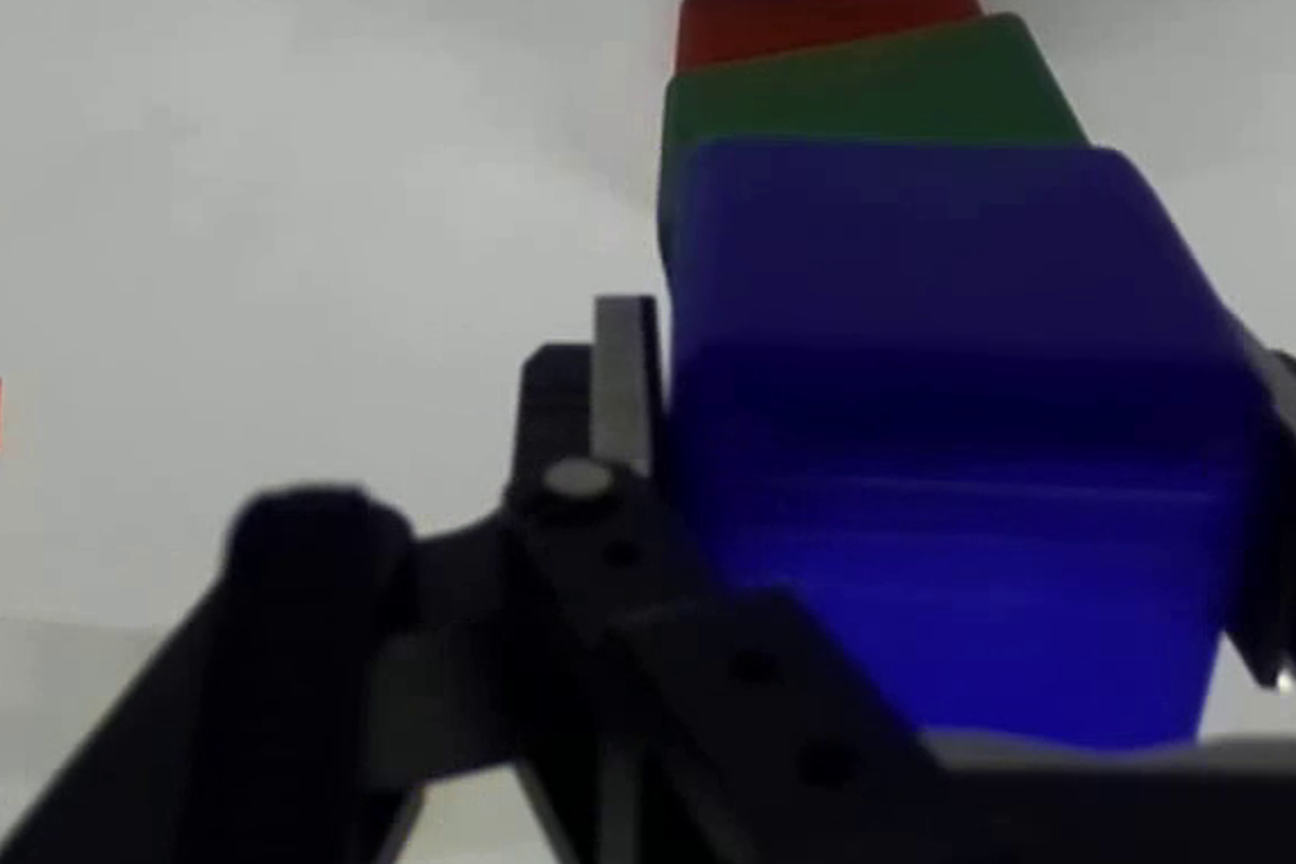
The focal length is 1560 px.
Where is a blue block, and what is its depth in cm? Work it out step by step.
Location: (962, 389)
Edges: (671, 435), (1262, 453)
Size in the image = sqrt((1262 - 671)^2 + (453 - 435)^2) = 591 px
Real size ≈ 5.1 cm
Depth = focal length * real size / size in the image = 1560 * 5.1 / 591 = 13.5 cm
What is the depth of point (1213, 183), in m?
0.280
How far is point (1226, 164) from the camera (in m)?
0.278
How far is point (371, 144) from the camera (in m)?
0.287
